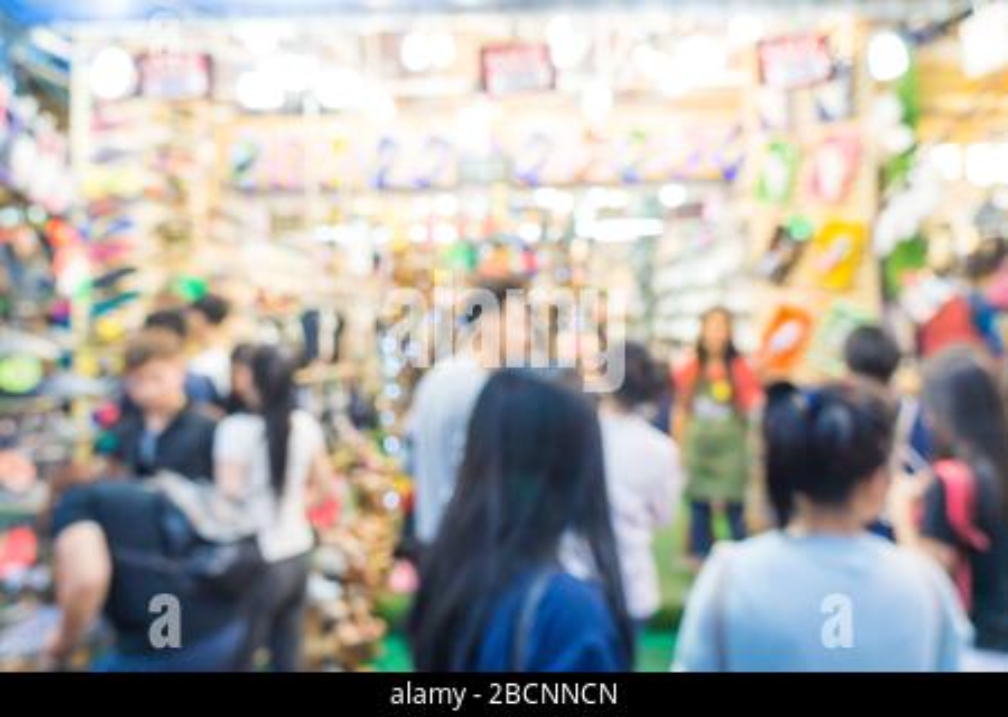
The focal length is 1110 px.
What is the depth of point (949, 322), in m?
3.81
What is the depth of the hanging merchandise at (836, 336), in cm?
446.5
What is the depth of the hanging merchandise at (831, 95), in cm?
443.8
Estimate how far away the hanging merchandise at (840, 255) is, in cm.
456.2
